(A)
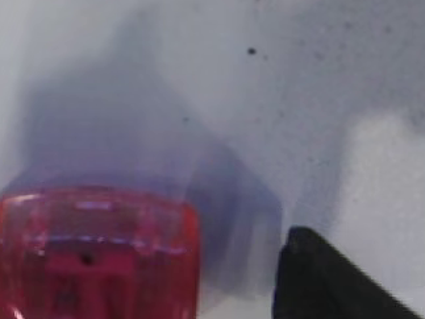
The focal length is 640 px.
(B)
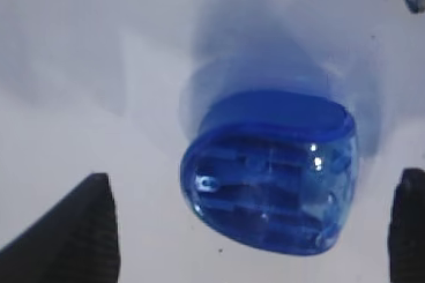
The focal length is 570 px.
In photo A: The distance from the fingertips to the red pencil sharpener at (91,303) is 0.6 inches.
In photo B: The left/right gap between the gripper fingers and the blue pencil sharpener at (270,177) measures 0.2 inches to the right.
